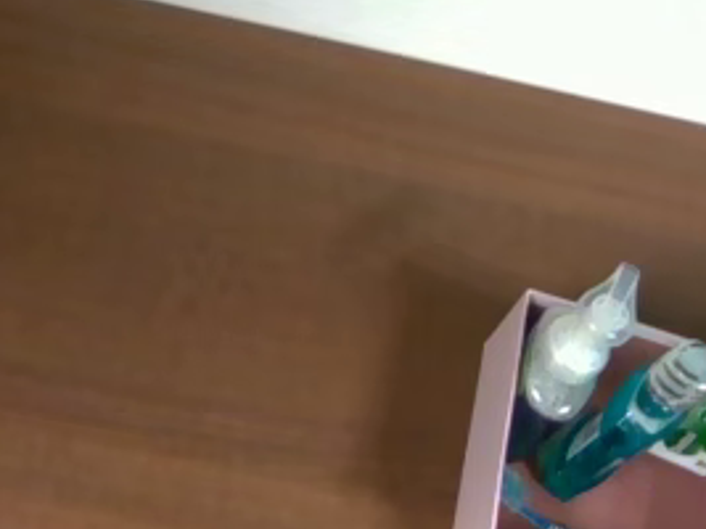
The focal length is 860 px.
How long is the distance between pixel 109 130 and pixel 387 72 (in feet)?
0.875

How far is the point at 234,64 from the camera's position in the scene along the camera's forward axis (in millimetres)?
778

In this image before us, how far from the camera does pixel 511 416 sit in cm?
59.3

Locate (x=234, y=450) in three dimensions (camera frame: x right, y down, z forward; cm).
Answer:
(-8.3, 12.8, 60.1)

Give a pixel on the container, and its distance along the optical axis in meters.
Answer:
(474,472), 0.590 meters

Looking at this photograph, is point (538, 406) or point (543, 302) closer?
point (538, 406)

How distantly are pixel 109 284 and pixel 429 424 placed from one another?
0.855ft

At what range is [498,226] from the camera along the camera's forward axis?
746 millimetres

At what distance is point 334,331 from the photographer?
66.3 cm

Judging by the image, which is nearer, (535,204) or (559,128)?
(535,204)

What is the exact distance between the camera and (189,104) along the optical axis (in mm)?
744

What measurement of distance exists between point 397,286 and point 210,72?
10.39 inches

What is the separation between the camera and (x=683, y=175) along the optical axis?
0.819 metres

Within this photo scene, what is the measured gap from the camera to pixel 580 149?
2.660 feet

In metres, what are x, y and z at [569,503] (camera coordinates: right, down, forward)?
(0.154, 0.170, 0.630)

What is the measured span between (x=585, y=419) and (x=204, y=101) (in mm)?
414

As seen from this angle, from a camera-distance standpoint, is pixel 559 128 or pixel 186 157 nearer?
pixel 186 157

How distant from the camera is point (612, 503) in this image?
0.637 meters
